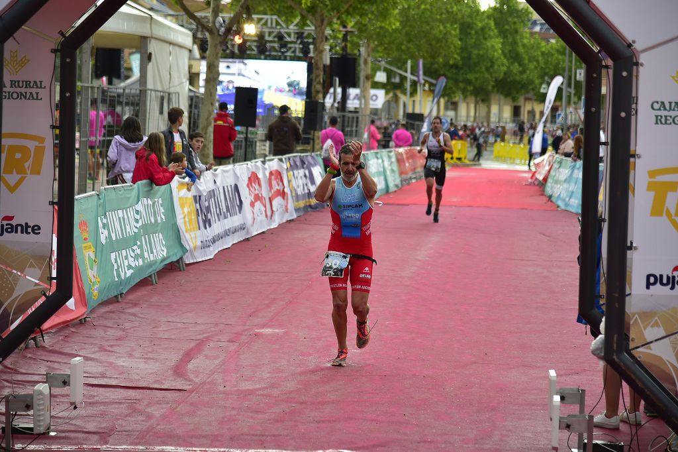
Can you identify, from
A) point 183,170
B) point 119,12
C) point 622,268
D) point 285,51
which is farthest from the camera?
point 285,51

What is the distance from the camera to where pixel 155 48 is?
19.2 metres

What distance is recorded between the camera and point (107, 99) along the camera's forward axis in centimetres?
1585

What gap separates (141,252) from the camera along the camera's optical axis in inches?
448

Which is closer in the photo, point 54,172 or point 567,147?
point 54,172

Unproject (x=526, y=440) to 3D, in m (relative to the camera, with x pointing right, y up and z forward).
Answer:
(1.27, -1.46, 6.32)

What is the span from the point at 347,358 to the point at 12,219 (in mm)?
3316

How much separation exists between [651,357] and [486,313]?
4.97 meters

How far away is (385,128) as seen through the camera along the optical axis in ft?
151

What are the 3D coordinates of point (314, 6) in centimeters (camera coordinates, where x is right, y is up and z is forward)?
(-80, 706, 3002)

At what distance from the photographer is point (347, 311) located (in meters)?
10.9

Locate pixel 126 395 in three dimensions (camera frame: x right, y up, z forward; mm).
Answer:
(-1647, -1313, 7219)

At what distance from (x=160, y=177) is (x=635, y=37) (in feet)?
24.9

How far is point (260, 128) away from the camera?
35.0m

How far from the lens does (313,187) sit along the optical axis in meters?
21.9

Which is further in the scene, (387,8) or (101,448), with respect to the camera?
(387,8)

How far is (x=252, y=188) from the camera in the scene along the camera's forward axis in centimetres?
1664

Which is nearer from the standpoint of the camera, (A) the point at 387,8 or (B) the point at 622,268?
(B) the point at 622,268

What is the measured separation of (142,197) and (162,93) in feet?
25.4

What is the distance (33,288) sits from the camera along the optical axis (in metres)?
6.83

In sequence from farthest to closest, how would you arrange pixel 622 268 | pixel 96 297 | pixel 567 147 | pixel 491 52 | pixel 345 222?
pixel 491 52 > pixel 567 147 > pixel 96 297 > pixel 345 222 > pixel 622 268

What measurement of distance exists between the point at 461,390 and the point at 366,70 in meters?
39.5

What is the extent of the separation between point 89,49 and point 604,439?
1228cm
